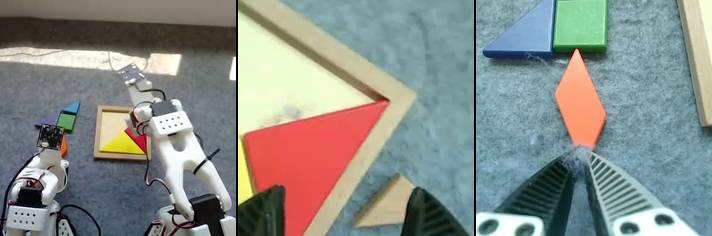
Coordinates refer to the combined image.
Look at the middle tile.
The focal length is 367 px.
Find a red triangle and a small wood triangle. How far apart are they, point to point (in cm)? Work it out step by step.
Red triangle: at (316, 147), depth ≈ 17.0 cm
Small wood triangle: at (384, 205), depth ≈ 17.5 cm
Offset in the image plane ≈ 4.3 cm
Depth offset = 17.5 - 17.0 = 0.5 cm
Straight-line distance = sqrt(offset in the image plane^2 + depth offset^2) = sqrt(4.3^2 + 0.5^2) = 4.3 cm
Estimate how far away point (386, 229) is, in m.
0.185
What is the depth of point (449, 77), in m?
0.181
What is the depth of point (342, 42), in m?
0.175
